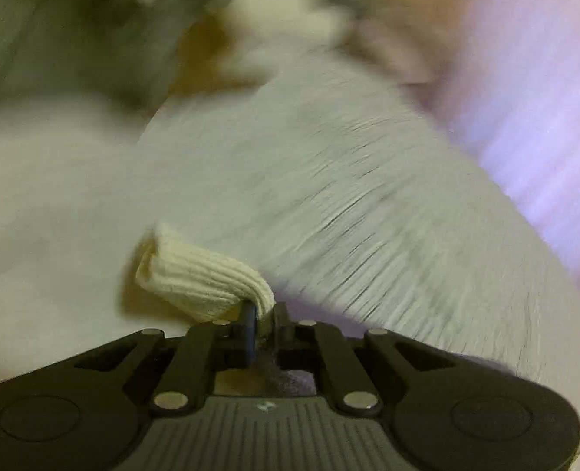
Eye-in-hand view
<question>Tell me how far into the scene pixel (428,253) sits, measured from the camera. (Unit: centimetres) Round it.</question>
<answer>The camera is 36cm from pixel (428,253).</answer>
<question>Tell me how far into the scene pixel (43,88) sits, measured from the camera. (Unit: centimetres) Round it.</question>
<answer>The camera is 15cm from pixel (43,88).</answer>
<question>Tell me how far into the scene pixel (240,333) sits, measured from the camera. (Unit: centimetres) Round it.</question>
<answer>The camera is 10cm from pixel (240,333).</answer>
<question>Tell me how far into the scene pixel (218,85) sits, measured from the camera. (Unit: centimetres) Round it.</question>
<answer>The camera is 30cm from pixel (218,85).</answer>
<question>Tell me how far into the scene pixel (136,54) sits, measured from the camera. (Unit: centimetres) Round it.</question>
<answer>The camera is 19cm from pixel (136,54).</answer>
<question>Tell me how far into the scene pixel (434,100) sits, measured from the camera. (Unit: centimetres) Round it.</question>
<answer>The camera is 125cm from pixel (434,100).</answer>
